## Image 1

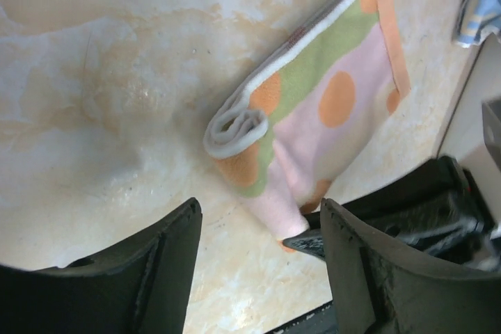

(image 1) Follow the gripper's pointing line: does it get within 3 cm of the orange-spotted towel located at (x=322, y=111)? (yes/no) No.
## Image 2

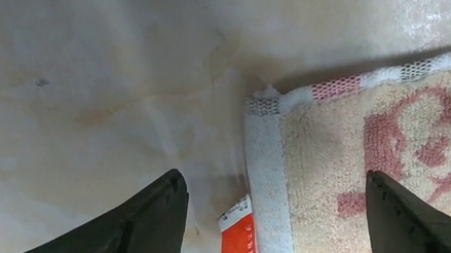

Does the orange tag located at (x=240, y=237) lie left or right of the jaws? left
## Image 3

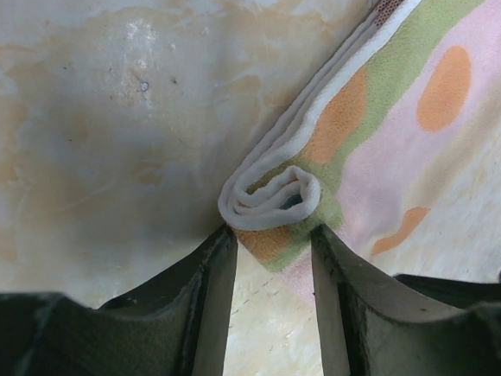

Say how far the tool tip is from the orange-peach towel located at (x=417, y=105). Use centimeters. 10.7
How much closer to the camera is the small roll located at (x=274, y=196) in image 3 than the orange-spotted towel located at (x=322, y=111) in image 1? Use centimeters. 10.9
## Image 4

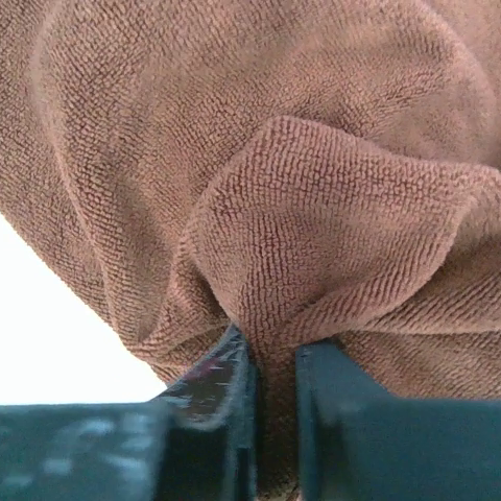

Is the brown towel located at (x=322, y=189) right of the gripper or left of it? right
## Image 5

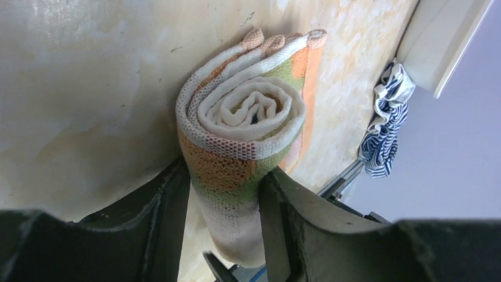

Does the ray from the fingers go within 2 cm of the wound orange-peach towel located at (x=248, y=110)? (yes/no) No.
